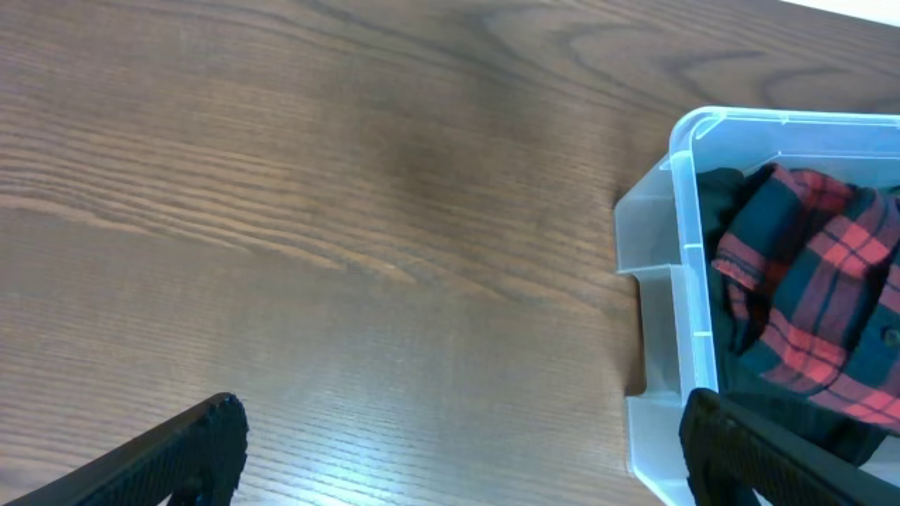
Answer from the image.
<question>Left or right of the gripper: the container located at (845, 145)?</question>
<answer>right</answer>
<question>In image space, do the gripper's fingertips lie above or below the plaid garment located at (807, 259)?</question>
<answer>below</answer>
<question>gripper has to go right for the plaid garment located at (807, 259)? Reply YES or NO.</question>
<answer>YES</answer>
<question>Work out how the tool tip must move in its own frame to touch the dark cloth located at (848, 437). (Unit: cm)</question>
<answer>29.0 right, 19.5 down and 16.8 forward</answer>
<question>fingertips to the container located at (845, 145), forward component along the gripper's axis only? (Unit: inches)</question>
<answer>9.2</answer>
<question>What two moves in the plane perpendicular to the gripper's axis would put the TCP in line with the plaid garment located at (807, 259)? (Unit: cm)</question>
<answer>23.2 right and 6.1 down</answer>
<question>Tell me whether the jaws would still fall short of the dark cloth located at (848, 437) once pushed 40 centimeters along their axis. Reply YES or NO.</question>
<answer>NO</answer>
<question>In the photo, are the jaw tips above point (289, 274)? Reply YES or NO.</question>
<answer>NO</answer>
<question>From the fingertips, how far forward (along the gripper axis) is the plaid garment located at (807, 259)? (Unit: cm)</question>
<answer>19.4</answer>
